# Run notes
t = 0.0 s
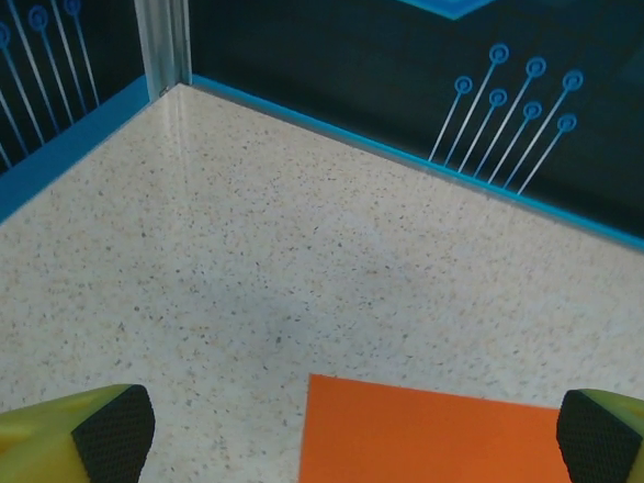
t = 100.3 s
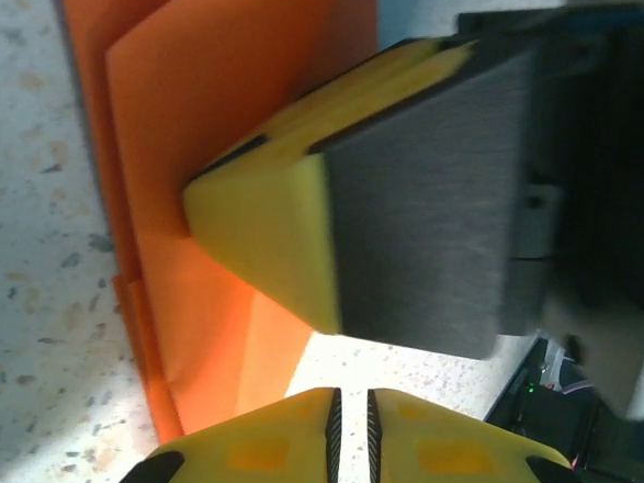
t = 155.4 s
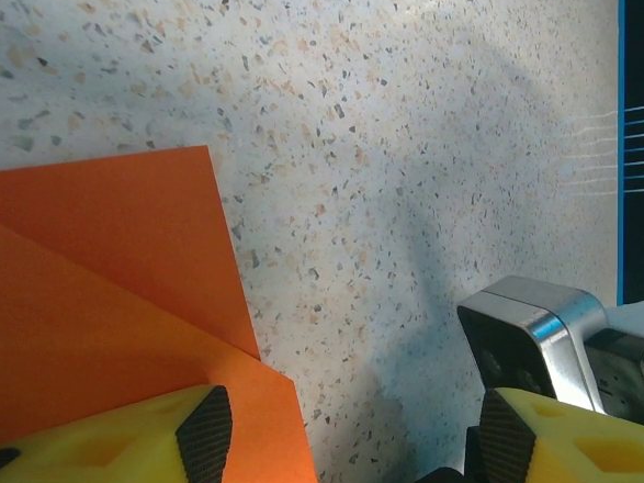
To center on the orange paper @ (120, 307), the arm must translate left.
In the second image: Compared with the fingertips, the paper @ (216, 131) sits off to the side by 0.032 metres left.
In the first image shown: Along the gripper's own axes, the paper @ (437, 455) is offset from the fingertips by 0.054 metres right, 0.169 metres down and 0.118 metres forward.
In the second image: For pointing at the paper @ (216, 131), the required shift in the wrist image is up.
